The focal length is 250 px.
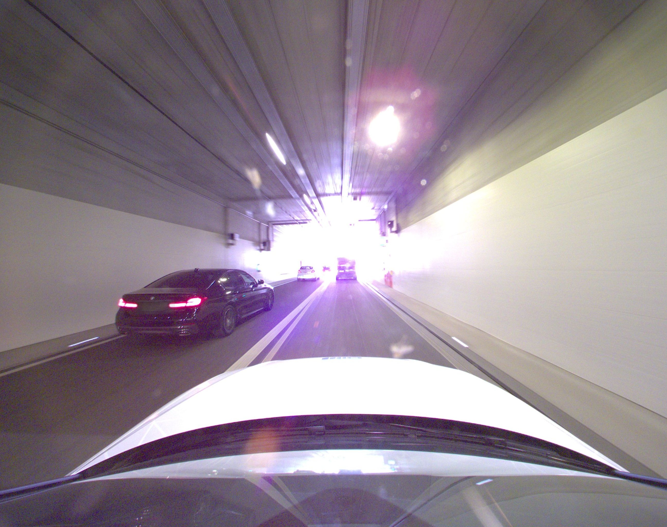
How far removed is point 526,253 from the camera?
400 centimetres

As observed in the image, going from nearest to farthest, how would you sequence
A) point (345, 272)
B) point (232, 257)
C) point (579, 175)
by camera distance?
point (579, 175) → point (232, 257) → point (345, 272)

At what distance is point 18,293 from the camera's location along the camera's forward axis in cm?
471

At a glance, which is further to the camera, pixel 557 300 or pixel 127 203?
pixel 127 203

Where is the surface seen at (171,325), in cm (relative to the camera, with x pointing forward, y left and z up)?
(392, 262, -98)

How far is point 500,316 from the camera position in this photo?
4.75 m

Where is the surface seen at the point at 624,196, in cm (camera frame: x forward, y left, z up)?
(261, -299, 68)

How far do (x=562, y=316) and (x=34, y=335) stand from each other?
9.20m

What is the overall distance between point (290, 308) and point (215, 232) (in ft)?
20.1

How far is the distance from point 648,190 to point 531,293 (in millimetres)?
1920

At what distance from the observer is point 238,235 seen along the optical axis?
1454 cm

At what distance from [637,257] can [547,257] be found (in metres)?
1.08

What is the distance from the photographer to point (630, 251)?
2586 mm

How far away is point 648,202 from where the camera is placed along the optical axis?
95.2 inches

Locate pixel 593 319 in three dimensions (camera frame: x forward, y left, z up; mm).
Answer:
(2981, -3047, -680)

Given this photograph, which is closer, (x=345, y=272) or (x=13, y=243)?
(x=13, y=243)

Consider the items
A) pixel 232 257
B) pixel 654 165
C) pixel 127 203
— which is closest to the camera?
pixel 654 165

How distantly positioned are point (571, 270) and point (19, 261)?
9205 mm

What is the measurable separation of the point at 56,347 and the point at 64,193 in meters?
3.25

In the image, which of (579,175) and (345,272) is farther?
(345,272)

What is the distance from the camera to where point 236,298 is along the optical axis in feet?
18.8

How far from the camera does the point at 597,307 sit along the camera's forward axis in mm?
2934

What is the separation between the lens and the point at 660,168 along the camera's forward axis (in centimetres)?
232
